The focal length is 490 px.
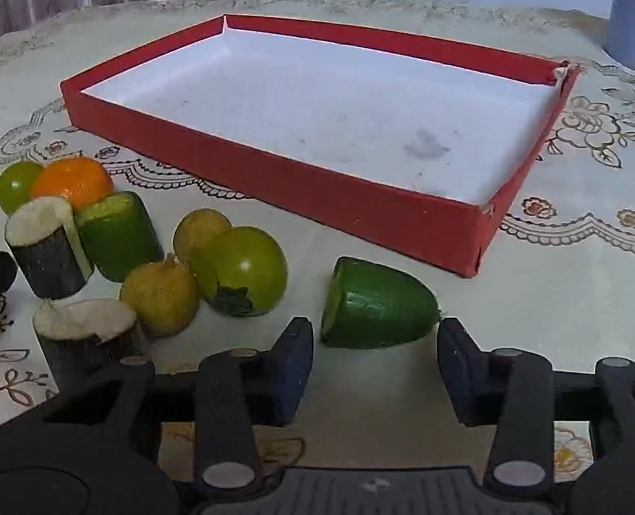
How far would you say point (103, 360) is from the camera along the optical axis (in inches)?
5.27

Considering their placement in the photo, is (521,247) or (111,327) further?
(521,247)

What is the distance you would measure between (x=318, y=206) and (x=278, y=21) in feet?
0.836

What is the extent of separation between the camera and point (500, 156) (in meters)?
0.264

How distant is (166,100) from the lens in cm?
35.4

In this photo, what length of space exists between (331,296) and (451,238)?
0.054 meters

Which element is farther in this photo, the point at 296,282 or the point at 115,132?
the point at 115,132

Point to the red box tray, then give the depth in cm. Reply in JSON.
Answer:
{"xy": [312, 194], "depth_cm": 21.8}

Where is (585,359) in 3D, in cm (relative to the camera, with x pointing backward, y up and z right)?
(-15.9, -3.9, 9.5)

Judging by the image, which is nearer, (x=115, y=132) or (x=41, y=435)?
(x=41, y=435)

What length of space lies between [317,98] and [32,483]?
317 mm

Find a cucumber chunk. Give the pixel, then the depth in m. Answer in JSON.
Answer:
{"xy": [116, 237], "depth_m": 0.195}

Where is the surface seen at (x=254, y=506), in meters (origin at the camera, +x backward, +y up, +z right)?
(-0.055, -0.030, -0.008)

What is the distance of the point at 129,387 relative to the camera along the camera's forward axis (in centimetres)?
8.4

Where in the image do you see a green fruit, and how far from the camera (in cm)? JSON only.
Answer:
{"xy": [242, 269], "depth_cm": 17.4}

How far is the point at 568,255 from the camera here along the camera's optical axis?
202 millimetres

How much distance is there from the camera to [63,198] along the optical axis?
0.662 ft

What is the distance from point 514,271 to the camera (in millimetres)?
198

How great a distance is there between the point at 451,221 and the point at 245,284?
7.9 cm

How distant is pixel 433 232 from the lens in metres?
0.191
